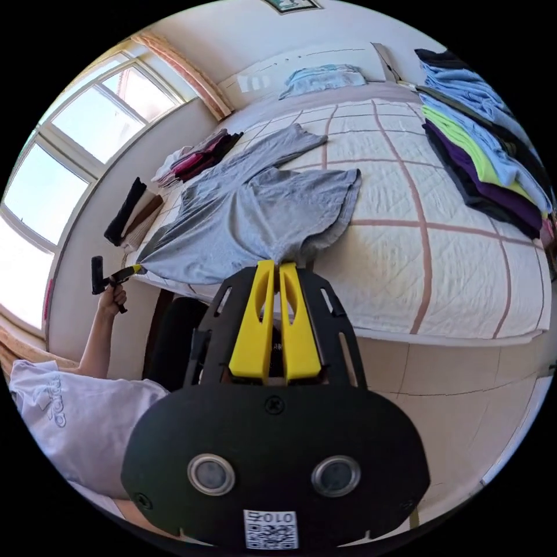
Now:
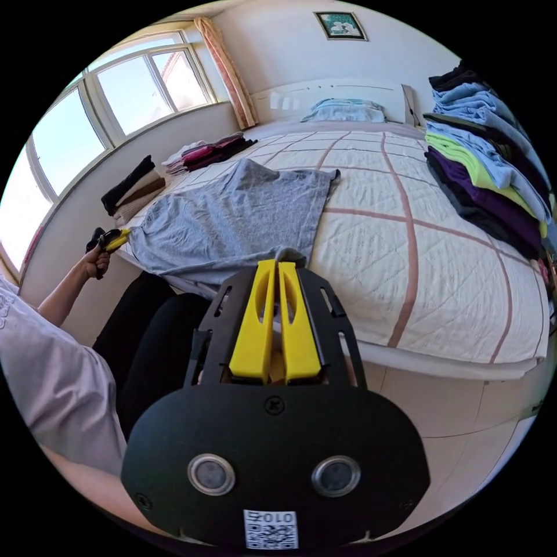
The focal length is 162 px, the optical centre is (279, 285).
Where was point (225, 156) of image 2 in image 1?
[218, 159]
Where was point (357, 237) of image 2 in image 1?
[380, 251]
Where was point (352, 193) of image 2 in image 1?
[368, 198]
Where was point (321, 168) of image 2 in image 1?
[327, 165]
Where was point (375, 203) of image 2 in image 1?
[391, 208]
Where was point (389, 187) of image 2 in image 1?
[400, 183]
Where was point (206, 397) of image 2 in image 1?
on the gripper
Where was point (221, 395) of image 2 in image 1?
on the gripper
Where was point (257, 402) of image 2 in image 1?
on the gripper
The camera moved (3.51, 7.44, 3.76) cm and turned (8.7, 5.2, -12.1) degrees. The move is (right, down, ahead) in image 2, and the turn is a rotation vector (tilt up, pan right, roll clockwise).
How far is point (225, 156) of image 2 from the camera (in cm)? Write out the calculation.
Same point in image 1: (218, 159)
Lens distortion: too large to triangulate
Estimated depth ~ 61.4 cm
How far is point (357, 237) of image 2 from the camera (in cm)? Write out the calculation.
Same point in image 1: (380, 251)
Lens distortion: too large to triangulate
Estimated depth ~ 18.9 cm
